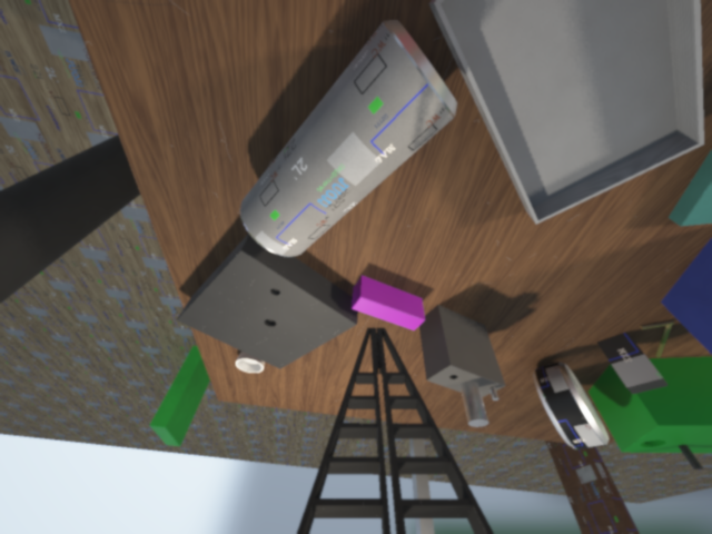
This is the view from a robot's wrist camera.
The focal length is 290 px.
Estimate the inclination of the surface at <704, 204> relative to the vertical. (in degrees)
89 deg
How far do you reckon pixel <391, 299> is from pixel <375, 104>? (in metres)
0.17 metres
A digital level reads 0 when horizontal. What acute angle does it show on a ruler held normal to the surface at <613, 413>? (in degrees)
0 deg
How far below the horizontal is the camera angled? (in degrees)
48 deg
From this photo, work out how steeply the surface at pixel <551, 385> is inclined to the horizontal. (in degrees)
83 deg
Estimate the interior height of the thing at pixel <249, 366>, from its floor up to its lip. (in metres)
0.01 metres
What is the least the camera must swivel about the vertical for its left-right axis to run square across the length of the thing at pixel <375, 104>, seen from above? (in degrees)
41 deg
